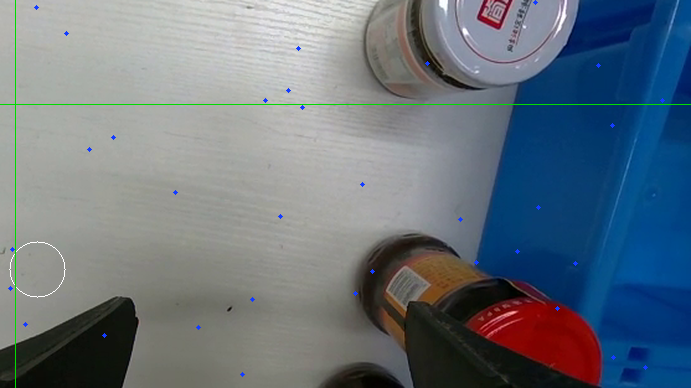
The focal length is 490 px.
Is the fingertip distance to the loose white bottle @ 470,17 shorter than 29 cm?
Yes

